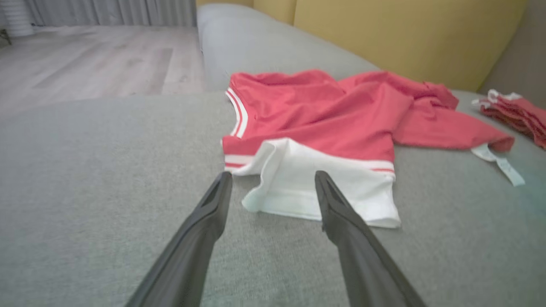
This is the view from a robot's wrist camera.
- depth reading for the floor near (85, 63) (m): 1.452
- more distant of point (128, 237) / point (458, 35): point (458, 35)
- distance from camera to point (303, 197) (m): 0.166
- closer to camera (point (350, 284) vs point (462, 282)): point (350, 284)
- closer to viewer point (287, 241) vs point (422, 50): point (287, 241)
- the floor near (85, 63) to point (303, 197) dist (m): 2.035
